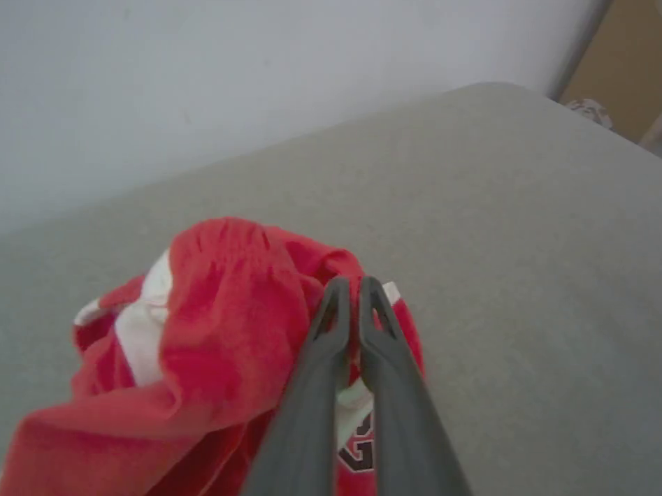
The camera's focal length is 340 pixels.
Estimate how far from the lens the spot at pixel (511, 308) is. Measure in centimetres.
27.5 cm
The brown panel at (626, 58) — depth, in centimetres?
74.2 cm
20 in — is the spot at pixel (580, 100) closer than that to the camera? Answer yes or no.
no
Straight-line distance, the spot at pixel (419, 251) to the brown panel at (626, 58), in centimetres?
91.0 cm
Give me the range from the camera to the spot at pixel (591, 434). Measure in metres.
0.223 m
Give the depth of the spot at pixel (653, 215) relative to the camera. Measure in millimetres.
349 mm
